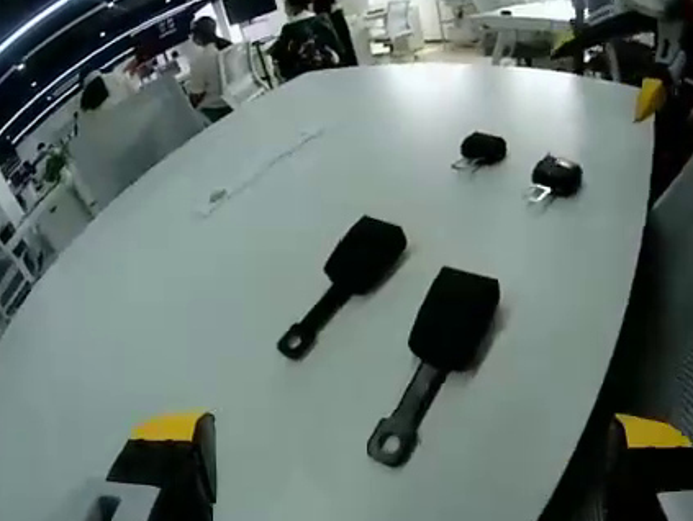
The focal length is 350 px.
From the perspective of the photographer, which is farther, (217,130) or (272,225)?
(217,130)

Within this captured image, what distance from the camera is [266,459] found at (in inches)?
8.89

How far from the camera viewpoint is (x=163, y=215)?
58.0cm

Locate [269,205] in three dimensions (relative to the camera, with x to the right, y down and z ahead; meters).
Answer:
(-0.107, -0.074, 0.468)

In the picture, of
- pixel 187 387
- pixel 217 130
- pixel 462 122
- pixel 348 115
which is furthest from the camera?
pixel 217 130

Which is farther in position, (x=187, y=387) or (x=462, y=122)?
(x=462, y=122)

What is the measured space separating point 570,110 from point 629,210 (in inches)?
10.52

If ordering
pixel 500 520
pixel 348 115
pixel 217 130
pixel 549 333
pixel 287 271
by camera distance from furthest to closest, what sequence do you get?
pixel 217 130 > pixel 348 115 > pixel 287 271 > pixel 549 333 > pixel 500 520

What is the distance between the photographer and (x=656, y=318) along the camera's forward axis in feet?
0.642

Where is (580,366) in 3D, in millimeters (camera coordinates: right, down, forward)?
(161, 77, 196)

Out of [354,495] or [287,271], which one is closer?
[354,495]

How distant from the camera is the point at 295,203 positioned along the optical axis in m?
0.451

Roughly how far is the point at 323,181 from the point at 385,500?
39.4 centimetres

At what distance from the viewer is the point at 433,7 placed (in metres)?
3.518

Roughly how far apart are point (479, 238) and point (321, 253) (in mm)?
160

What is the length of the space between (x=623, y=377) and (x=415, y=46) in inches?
179.97

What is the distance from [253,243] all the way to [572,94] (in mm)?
597

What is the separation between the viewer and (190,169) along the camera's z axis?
27.59 inches

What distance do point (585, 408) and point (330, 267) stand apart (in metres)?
0.236

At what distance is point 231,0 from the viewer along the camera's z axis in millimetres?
2953

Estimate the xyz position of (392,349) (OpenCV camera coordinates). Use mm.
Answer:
(34, 69, 260)

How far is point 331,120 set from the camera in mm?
637

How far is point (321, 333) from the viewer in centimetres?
29.3
